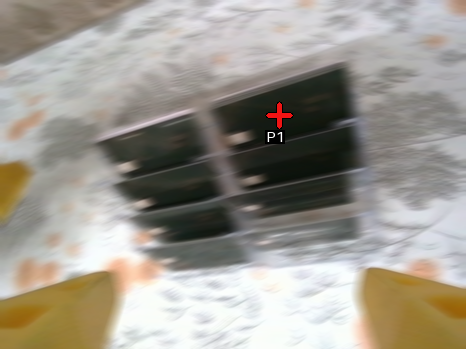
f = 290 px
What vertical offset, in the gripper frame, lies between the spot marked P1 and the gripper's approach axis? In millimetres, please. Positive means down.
-29

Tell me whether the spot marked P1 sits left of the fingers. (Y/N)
N

